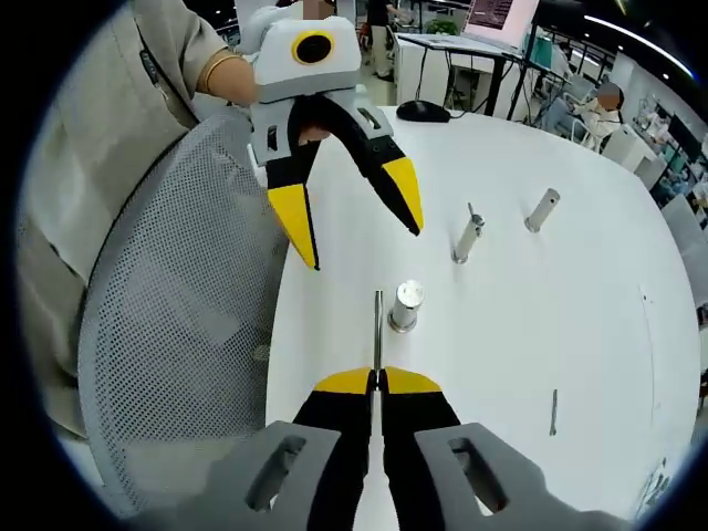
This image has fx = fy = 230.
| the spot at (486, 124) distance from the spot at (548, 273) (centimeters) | 36.7 |
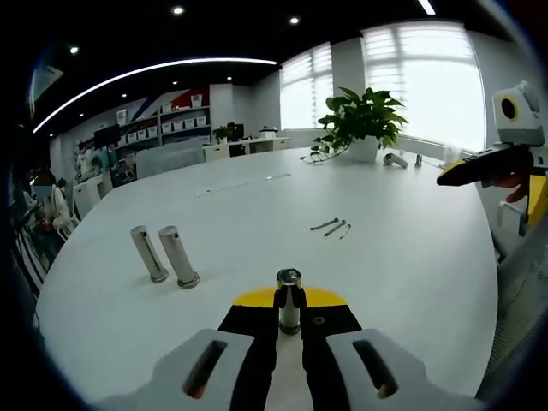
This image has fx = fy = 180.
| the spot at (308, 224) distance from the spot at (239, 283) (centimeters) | 14.4 |
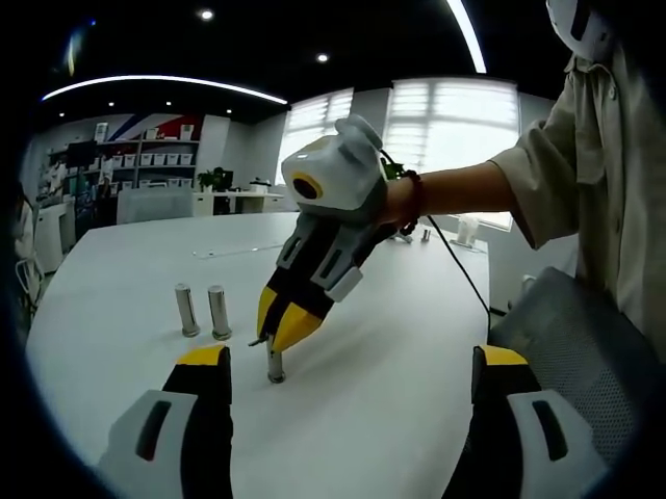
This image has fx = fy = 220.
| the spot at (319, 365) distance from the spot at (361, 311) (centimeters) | 14.5 |
